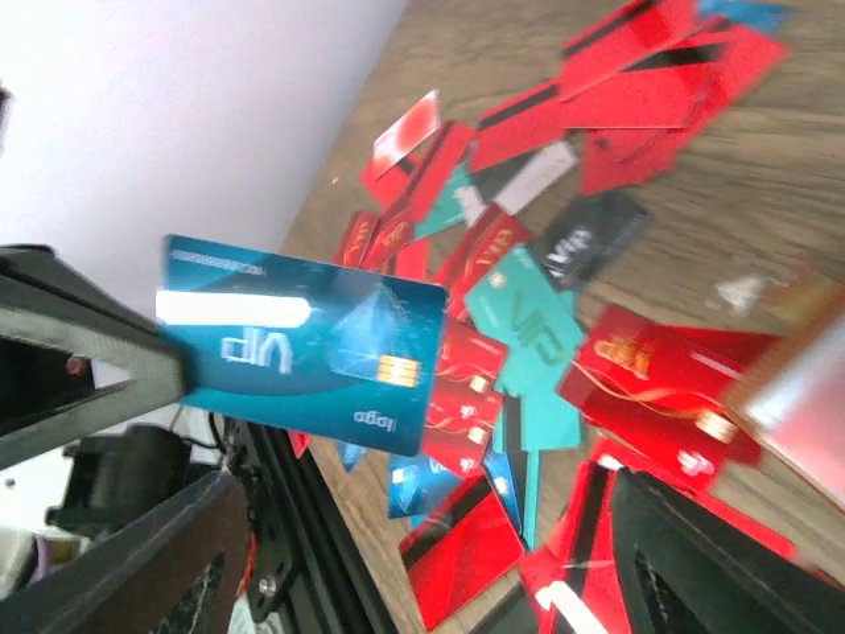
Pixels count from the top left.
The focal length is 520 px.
If I put my fingers on the right side of the reddish card located at (470, 359), from the camera's view, are they between the reddish card located at (470, 359) and the blue card located at (318, 349)?
Answer: no
Imagine walking toward the camera from a point far beyond both objects along its line of sight. Which would you reach second, the red VIP card located at (465, 544) or the blue card located at (318, 349)?
Answer: the blue card
Does a tool sliding straight from the blue card located at (318, 349) to the reddish card located at (470, 359) move toward the image's right edge?
Answer: yes
Suppose a laser rangefinder on the camera measures both. Which reflection returns later, the blue card located at (318, 349) or the reddish card located at (470, 359)?
Answer: the reddish card
